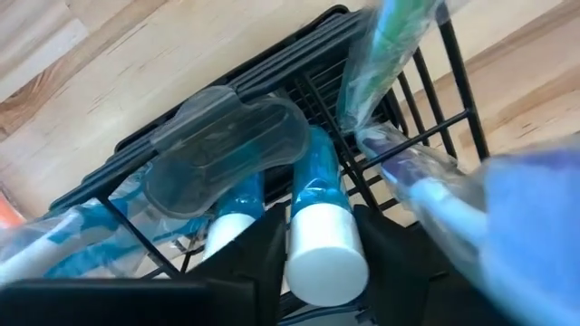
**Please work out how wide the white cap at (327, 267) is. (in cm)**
about 2.0 cm

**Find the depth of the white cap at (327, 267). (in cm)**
about 7.8 cm

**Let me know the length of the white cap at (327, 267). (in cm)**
about 2.8 cm

